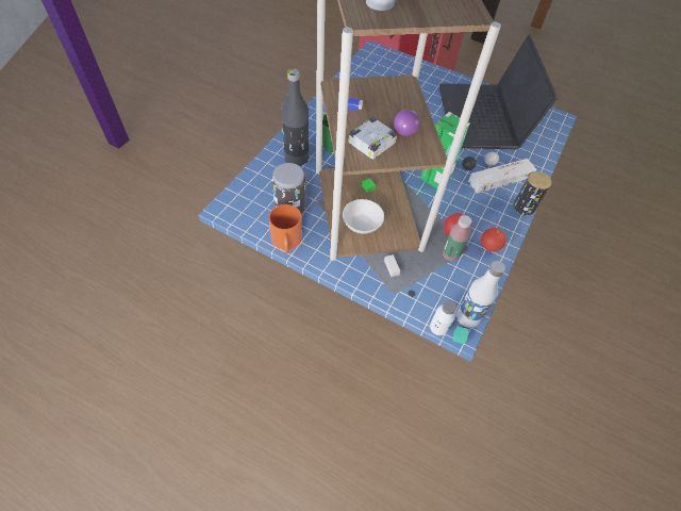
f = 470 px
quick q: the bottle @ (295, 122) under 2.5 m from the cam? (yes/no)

Yes.

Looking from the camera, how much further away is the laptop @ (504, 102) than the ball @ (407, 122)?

The camera's distance to the laptop @ (504, 102) is greater than its distance to the ball @ (407, 122) by 0.62 m.

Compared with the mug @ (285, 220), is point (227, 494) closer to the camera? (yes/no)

No.

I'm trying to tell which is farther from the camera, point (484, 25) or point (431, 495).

For point (484, 25) versus point (431, 495), the deeper object is point (431, 495).

